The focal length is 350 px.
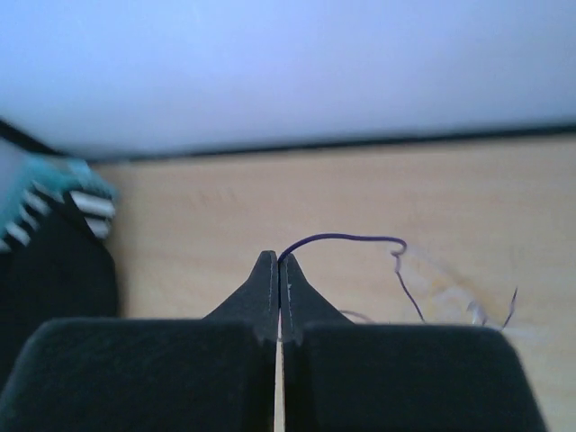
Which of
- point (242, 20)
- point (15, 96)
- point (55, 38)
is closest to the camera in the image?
point (242, 20)

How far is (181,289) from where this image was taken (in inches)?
22.18

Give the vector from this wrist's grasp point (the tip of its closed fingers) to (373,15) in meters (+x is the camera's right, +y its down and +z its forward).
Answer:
(0.089, -0.222, 0.203)

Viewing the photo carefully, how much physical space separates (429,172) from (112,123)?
1.870 feet

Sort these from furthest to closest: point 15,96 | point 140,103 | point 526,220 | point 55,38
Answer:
point 15,96 → point 140,103 → point 55,38 → point 526,220

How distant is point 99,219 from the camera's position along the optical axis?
662 millimetres

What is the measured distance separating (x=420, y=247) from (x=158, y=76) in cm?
43.3

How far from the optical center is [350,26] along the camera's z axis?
368 millimetres

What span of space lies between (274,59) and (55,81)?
38.4 cm

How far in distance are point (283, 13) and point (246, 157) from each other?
0.293 metres

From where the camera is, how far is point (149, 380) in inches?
1.19

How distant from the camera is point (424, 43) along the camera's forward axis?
37.3 cm

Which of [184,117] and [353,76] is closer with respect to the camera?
[353,76]

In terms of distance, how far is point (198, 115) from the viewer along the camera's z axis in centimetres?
58.3

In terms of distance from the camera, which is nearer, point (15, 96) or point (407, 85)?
point (407, 85)

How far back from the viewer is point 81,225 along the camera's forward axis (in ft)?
2.042

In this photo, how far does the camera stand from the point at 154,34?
428mm

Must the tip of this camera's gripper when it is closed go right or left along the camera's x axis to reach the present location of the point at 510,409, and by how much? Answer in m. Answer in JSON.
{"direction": "right", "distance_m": 0.024}

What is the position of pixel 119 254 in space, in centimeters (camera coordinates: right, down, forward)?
(-31.4, 6.6, 64.5)

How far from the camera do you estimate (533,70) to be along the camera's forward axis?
0.384 meters

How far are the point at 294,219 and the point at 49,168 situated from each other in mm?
618

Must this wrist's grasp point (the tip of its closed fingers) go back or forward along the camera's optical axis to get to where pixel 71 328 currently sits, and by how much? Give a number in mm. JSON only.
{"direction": "back", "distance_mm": 115}

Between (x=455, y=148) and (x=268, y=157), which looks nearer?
(x=455, y=148)

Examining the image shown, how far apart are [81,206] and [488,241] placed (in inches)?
26.14

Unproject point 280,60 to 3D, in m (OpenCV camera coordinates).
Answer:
(-0.012, -0.194, 0.434)

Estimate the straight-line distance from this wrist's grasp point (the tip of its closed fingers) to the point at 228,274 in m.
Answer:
0.408

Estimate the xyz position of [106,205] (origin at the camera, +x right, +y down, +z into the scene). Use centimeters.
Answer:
(-35.2, -2.4, 67.3)
